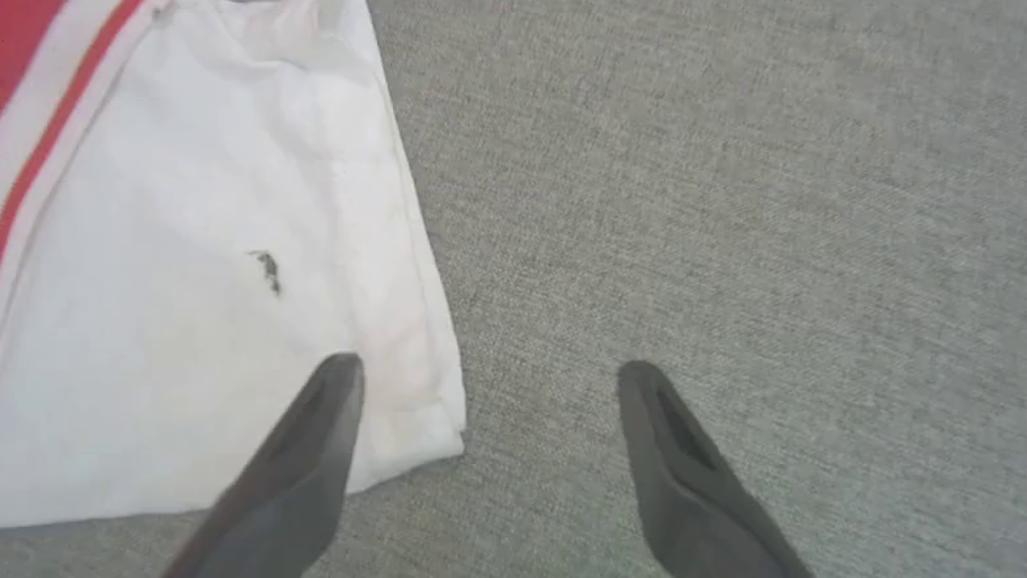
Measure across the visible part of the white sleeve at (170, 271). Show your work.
Real size ≈ 11.5 cm
Endpoints: (146, 33), (195, 510)
Size in pixels = sqrt((195 - 146)^2 + (510 - 33)^2) = 480 px
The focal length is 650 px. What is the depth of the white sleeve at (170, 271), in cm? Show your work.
Depth = focal length * real size / size in pixels = 650 * 11.5 / 480 = 15.6 cm
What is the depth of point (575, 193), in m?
0.150
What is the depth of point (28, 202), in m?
0.151
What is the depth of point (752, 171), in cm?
14.9
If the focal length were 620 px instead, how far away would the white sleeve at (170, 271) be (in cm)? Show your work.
Depth = focal length * real size / size in pixels = 620 * 11.5 / 480 = 14.9 cm
